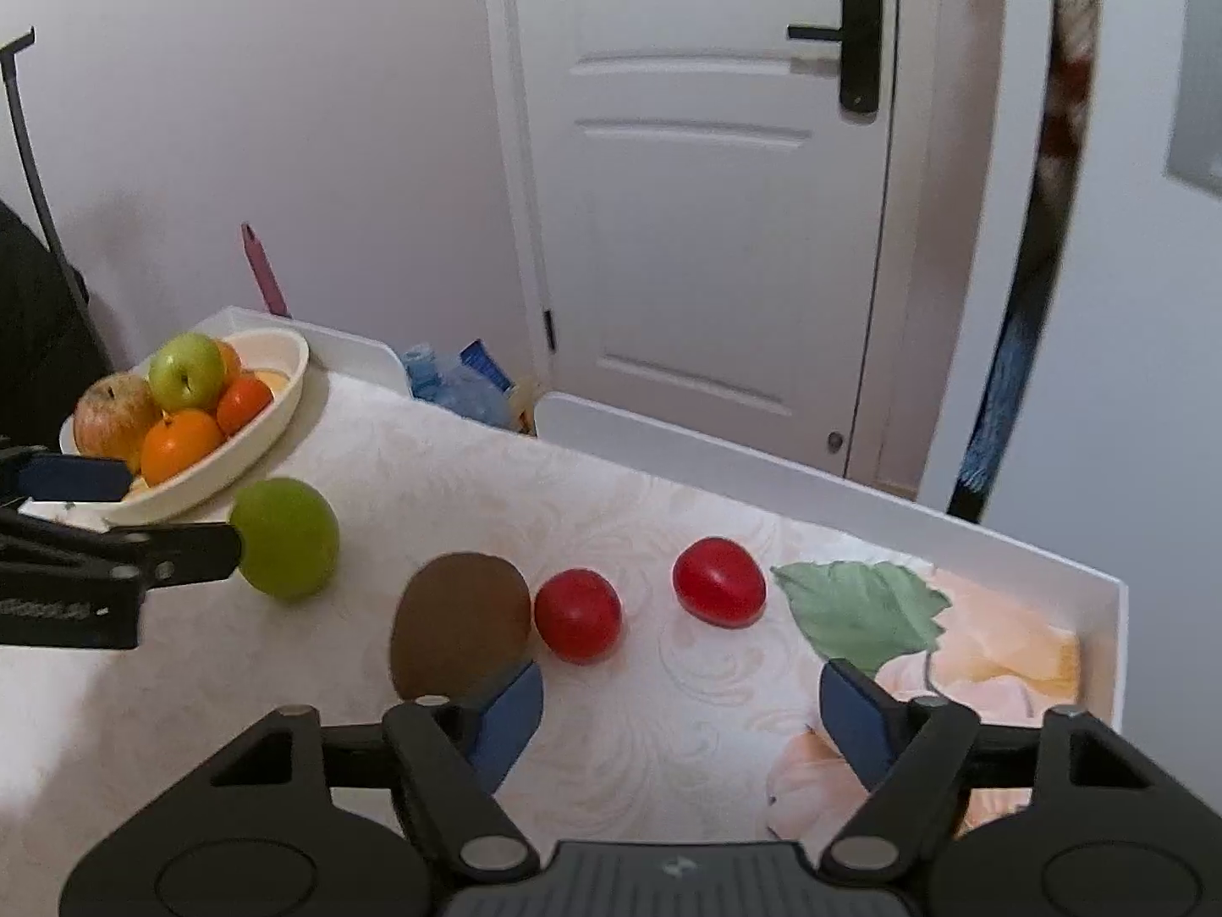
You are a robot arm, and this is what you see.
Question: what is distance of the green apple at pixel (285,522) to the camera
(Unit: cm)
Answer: 22.6

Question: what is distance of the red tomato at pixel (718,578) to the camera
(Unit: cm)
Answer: 22.8

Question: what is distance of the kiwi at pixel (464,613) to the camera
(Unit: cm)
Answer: 20.3

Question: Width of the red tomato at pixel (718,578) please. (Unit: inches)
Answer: 1.2

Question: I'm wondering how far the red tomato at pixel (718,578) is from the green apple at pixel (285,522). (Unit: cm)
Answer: 17.8

